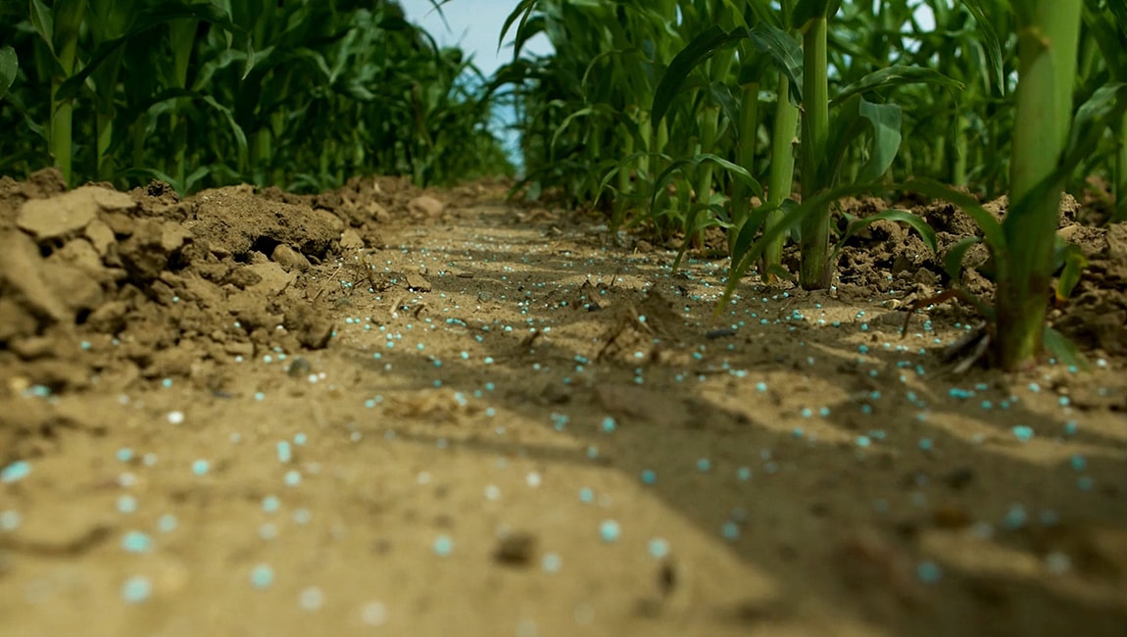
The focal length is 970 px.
[INFO] distance camera to the green corn leaf seen at column 782, row 227: 58.9 centimetres
